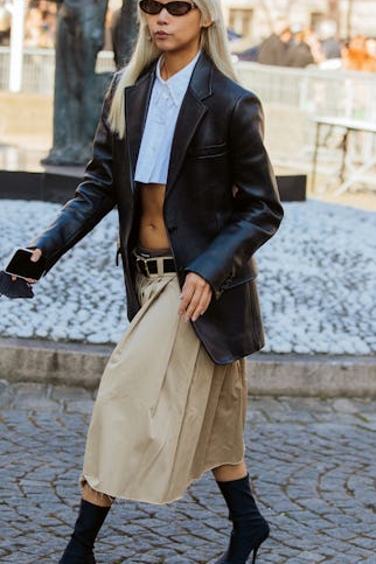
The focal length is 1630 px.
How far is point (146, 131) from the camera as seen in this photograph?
4794 mm

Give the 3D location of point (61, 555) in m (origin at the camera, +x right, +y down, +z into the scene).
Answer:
(-0.41, 0.88, 5.24)

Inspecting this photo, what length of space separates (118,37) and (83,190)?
9.15 meters

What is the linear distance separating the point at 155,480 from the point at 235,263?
0.66 metres

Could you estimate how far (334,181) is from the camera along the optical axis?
17345 mm

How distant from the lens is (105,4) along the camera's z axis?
13.7 metres

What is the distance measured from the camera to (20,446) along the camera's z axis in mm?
6661

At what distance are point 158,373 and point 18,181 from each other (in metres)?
7.98

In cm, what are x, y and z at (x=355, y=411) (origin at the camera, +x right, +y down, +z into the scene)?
(79, 61, 772)

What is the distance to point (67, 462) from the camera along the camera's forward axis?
646cm

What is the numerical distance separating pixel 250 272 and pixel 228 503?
801 mm

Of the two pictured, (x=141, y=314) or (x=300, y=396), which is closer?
(x=141, y=314)

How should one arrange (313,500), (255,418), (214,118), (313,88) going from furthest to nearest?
(313,88)
(255,418)
(313,500)
(214,118)

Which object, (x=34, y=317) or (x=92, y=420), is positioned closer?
(x=92, y=420)

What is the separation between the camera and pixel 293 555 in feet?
18.0

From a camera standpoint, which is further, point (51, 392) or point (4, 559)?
point (51, 392)

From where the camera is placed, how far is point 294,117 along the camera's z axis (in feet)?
63.2

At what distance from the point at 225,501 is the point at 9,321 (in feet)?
9.39

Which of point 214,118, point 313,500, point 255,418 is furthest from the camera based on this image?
point 255,418

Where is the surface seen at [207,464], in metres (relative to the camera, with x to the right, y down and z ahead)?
(0.06, 0.56, 5.00)

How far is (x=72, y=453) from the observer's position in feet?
21.7

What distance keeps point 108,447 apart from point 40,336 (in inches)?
132

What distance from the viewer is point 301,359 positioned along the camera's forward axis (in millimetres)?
7990
